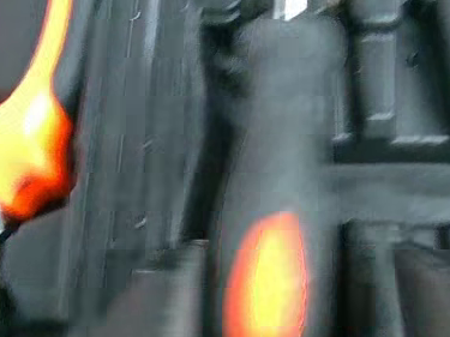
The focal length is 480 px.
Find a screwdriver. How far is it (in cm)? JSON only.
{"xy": [273, 245], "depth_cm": 9.1}
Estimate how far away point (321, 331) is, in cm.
9.2
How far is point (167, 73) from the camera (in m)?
0.11
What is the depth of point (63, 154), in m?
0.11
